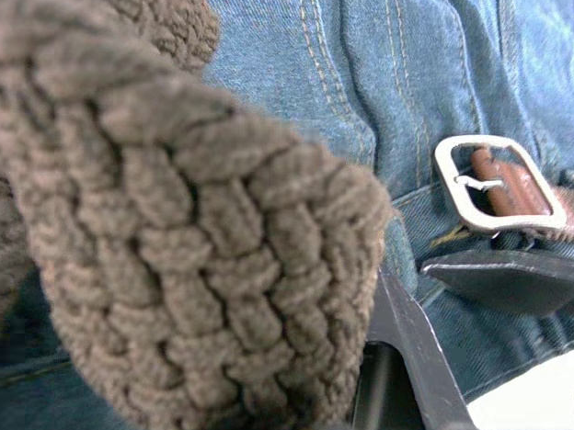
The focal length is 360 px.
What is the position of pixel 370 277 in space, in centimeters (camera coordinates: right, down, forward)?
(1.3, 1.0, 5.6)

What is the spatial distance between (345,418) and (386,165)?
0.090 meters

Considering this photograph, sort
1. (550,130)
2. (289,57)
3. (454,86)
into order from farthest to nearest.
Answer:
(550,130) → (454,86) → (289,57)

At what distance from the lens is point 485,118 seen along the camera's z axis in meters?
0.166

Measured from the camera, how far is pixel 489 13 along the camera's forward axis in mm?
197

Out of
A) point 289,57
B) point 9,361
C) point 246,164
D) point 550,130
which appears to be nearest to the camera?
point 246,164

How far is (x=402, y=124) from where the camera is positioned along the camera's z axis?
137 mm

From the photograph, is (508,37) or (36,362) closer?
(36,362)

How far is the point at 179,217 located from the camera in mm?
44

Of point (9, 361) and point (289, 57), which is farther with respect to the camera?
point (289, 57)

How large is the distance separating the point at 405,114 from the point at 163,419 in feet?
0.422

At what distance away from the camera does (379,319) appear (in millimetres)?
68

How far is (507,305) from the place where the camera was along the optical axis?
13.4 cm

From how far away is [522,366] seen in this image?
132 mm

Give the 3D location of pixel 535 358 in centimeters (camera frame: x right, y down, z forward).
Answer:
(9.4, 5.4, 13.4)

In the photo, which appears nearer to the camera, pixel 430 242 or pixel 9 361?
pixel 9 361

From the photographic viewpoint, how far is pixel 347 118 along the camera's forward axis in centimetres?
12.7

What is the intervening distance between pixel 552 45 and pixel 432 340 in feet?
0.881

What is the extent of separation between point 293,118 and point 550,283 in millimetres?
108

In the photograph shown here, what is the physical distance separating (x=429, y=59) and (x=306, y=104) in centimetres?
6.8

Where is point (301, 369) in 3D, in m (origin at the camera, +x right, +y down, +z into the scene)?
(0.002, 0.023, 0.053)

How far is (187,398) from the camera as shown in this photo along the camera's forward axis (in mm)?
50

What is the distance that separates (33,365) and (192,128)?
0.068 m
